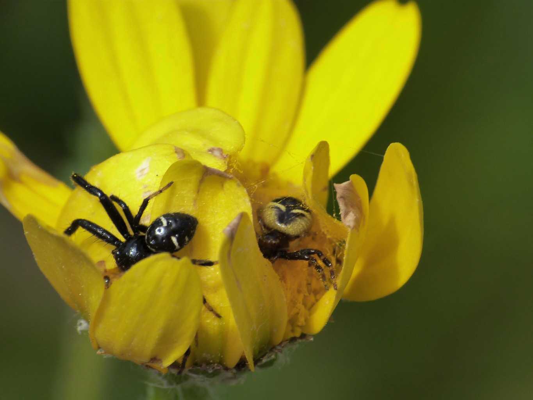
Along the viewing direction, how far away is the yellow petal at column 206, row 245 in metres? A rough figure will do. roughly 0.06 meters
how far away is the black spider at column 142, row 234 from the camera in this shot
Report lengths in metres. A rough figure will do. roughly 0.06 meters
